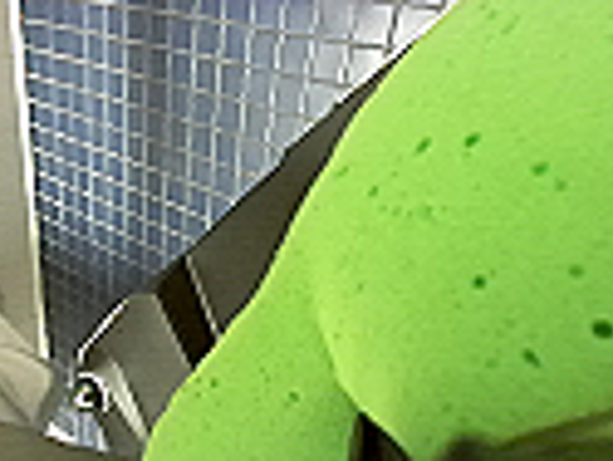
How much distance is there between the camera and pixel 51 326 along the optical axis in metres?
1.150

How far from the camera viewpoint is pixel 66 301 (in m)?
1.074

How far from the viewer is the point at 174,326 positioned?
0.430m

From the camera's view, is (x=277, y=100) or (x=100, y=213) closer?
(x=277, y=100)

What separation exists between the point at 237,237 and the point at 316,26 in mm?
320

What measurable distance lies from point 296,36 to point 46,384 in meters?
0.714

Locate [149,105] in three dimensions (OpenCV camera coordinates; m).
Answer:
(-0.269, -0.215, 0.756)

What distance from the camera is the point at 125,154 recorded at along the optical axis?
822 millimetres

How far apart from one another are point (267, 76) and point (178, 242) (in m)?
0.354

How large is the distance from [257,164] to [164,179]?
21.5 centimetres

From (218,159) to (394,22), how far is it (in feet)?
1.126

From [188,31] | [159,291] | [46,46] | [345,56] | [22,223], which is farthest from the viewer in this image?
[22,223]

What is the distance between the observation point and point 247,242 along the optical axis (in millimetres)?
402

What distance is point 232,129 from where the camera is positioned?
672mm

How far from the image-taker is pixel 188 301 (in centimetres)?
44.6

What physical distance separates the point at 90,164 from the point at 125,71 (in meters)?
0.221

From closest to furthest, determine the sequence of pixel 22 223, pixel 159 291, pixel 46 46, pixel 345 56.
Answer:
pixel 159 291
pixel 345 56
pixel 46 46
pixel 22 223

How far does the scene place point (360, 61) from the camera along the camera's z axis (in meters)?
0.538

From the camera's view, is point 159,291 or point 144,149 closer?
point 159,291

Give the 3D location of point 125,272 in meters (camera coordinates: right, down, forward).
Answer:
(-0.377, 0.087, 0.915)

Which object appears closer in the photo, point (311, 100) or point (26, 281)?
point (311, 100)

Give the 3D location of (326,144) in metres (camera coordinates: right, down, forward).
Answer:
(0.014, -0.059, 0.295)

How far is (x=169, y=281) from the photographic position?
0.445m
